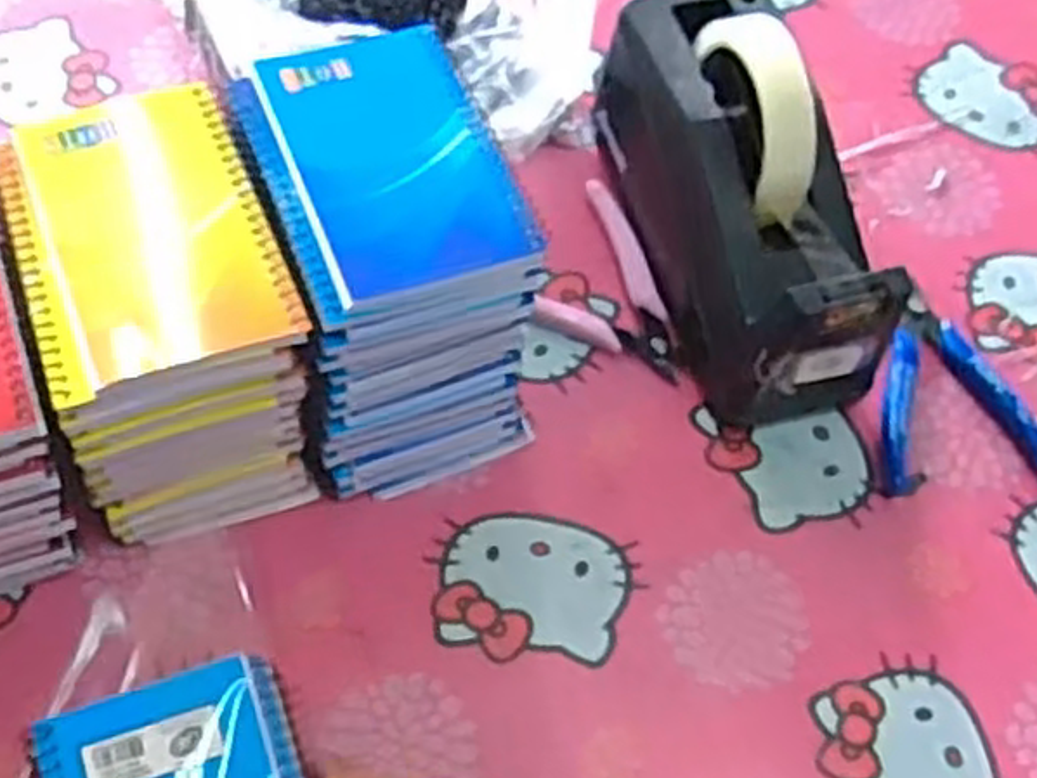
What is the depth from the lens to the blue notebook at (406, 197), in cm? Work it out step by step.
Opposite edges: (333, 44), (439, 301)
Actual size parallel to the image plane ≈ 11.3 cm
Apparent size = √((439 − 333)² + (301 − 44)²) = 278 px
Focal length ≈ 1170 px
Distance from the camera = focal length × actual size ÷ apparent size = 1170 × 11.3 ÷ 278 = 47.6 cm
